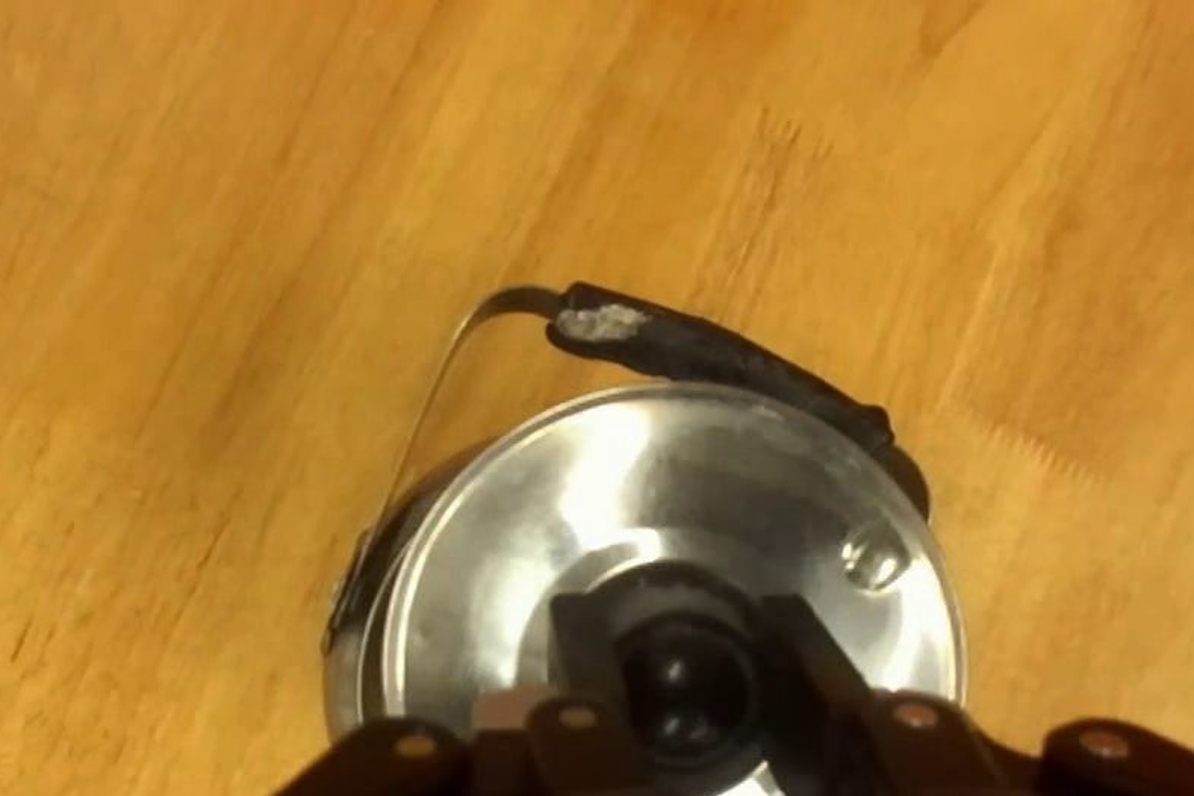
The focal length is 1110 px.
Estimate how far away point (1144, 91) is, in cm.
30.8
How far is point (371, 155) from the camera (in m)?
0.294
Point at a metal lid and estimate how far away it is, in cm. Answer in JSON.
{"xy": [671, 471], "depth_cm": 18.2}
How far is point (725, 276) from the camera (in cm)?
29.9
